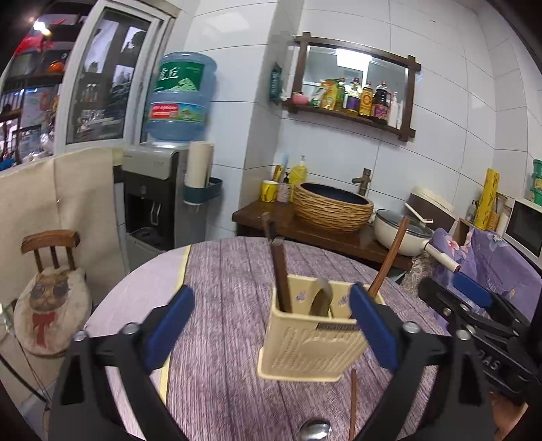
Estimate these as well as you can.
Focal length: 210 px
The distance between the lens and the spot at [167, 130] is 66.8 centimeters.
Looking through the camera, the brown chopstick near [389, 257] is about 24.0 centimeters away.
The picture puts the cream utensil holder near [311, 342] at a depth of 20.5 centimeters.
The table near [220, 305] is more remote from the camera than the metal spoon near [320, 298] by 13.2 centimeters.
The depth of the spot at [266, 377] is 24.8 centimeters.
